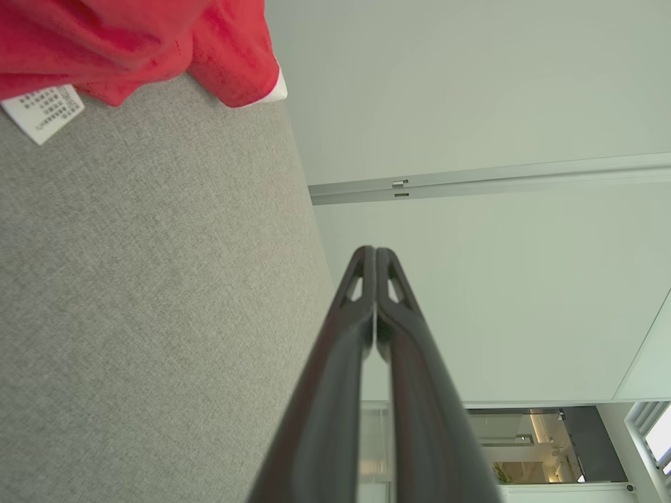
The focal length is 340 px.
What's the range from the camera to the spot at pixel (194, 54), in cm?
The depth is 19.5 centimetres.
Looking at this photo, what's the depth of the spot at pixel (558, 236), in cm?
The camera is 80.9 centimetres from the spot at pixel (558, 236).
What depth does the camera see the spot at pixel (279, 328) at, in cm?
It's roughly 32.3 centimetres from the lens.
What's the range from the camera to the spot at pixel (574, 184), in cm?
It's roughly 70.7 centimetres from the lens.
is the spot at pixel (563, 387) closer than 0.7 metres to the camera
No
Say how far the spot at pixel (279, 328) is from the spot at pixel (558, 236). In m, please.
approx 0.785 metres
